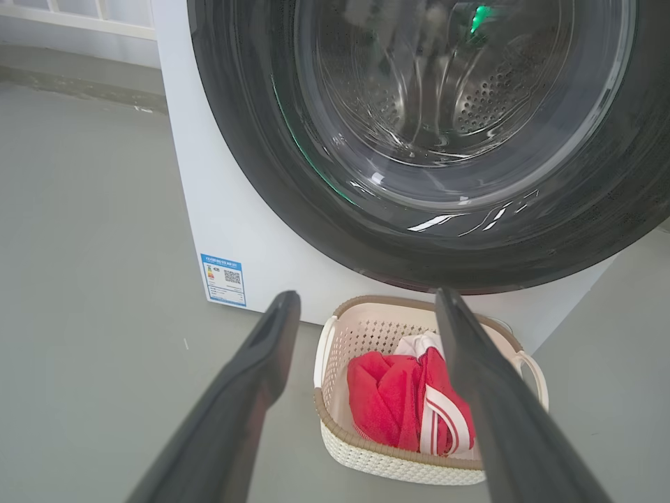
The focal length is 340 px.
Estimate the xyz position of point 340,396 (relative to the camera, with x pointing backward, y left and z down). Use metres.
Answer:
(-0.485, -0.007, 0.203)

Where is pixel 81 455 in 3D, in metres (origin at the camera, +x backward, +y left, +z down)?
(-0.446, 0.319, 0.257)

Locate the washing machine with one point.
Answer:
(227, 223)

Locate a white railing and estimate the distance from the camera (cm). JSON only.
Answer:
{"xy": [61, 18], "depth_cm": 106.2}

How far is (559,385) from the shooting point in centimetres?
59.9

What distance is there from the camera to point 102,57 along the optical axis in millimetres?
1178

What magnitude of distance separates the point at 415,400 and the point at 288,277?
0.876ft

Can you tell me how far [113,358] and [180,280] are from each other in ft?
0.553

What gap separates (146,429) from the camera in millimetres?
475

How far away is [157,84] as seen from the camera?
109.7 cm

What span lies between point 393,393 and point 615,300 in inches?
29.64

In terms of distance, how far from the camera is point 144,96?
1067mm

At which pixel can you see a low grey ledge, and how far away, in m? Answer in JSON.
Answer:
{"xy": [45, 77], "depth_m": 1.075}

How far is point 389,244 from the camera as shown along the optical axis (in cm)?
43.4

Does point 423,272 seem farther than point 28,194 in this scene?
No

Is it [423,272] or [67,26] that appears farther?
[67,26]

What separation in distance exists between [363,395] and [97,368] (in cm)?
39.1

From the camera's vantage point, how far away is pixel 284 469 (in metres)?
0.459

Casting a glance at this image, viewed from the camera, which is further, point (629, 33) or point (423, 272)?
point (423, 272)

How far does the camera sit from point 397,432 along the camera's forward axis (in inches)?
16.14
